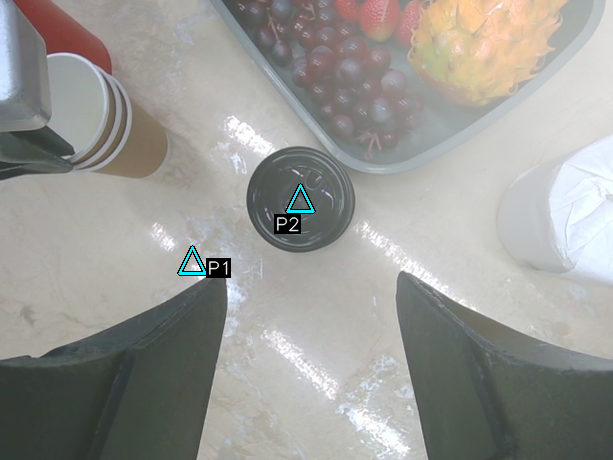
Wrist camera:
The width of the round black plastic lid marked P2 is 0.09 metres.
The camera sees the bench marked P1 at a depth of 0.39 metres.
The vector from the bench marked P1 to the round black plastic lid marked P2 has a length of 0.14 metres.
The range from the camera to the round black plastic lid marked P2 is 0.34 metres.
